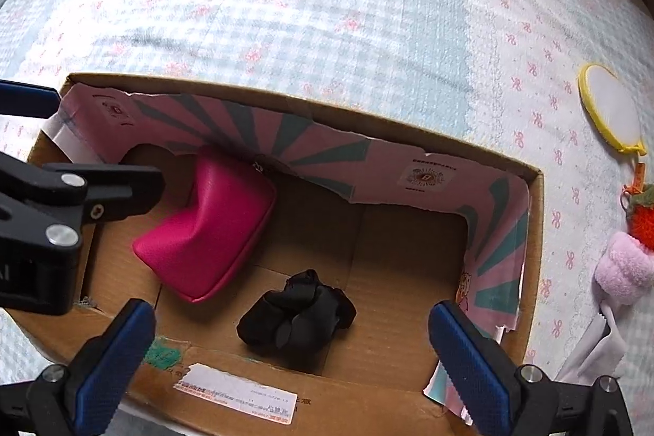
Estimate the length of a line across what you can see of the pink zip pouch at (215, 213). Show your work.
Actual span ≈ 9.8 cm
Endpoints: (165, 284), (250, 165)
Span in pixels = √((250 − 165)² + (284 − 165)²) = 146 px
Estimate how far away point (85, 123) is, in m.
0.207
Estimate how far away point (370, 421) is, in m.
0.152
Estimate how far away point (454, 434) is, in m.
0.135
